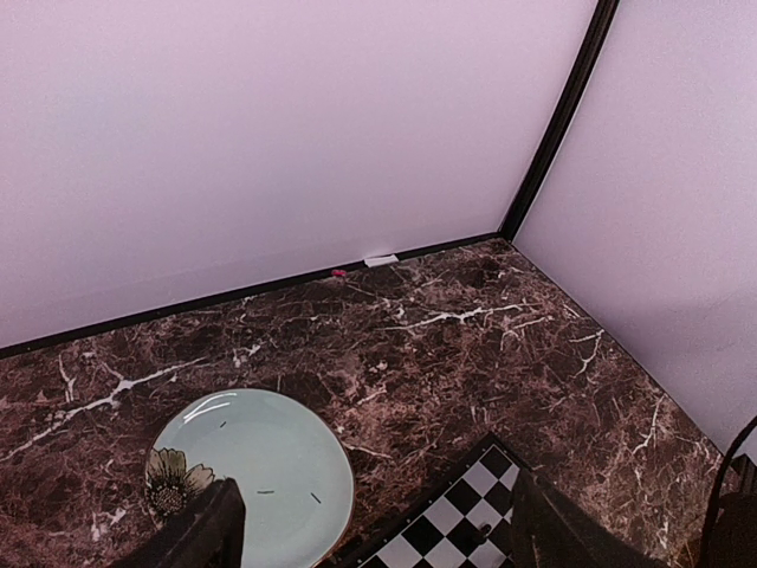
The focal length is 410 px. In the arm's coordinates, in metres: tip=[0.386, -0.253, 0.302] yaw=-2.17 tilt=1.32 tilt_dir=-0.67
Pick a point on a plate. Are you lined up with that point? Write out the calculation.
Plate: pixel (253, 437)
Going straight down, the gripper lands: below the image
Offset right in the image ≈ -0.055 m
Offset up in the image ≈ 0.164 m
Image right, in the arm's axes = (cos(yaw), sin(yaw)) = (cos(-2.17), sin(-2.17)) = (-0.564, -0.826)
Image up, in the arm's axes = (-sin(yaw), cos(yaw)) = (0.826, -0.564)
Move = offset right × image right + offset up × image up = -0.055 × (-0.564, -0.826) + 0.164 × (0.826, -0.564) = (0.166, -0.047) m
Target = tip + move = (0.386, -0.253) + (0.166, -0.047) = (0.552, -0.300) m
Length of the move = √(0.166² + (-0.047)²) = 0.173 m
Lined up (within 0.02 m)? 0.173 ≥ 0.02, so no
